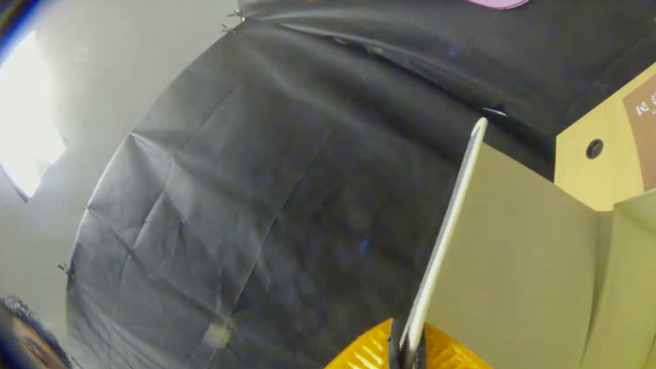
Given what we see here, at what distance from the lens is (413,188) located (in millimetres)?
719

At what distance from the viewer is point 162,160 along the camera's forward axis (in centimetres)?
83.2

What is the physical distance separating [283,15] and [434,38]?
0.59 metres

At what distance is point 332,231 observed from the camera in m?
0.70

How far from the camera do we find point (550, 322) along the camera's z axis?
0.470 ft

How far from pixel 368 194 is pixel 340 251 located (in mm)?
176

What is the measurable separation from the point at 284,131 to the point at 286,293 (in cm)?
49.2

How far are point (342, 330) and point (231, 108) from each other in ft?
2.58

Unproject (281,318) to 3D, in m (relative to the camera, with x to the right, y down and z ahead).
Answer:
(-0.133, 0.363, 0.638)

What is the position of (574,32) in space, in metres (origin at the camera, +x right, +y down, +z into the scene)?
(0.574, -0.487, 0.445)

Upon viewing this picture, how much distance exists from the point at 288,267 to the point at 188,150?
50.8 centimetres

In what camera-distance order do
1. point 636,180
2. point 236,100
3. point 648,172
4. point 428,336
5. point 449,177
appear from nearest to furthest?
point 428,336
point 648,172
point 636,180
point 449,177
point 236,100

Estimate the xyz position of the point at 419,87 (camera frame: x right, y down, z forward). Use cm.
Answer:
(25.9, -34.6, 81.8)

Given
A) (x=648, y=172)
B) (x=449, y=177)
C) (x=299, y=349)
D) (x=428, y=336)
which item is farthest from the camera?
(x=449, y=177)

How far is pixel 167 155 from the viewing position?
83.6cm

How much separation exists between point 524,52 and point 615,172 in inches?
18.24

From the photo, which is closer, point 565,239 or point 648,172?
point 565,239

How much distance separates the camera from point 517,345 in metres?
0.14

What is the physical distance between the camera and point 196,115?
0.88m

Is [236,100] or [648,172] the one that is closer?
[648,172]

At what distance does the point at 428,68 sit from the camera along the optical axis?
0.81m

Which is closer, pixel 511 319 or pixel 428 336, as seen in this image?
pixel 428 336

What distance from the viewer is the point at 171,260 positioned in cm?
71.4
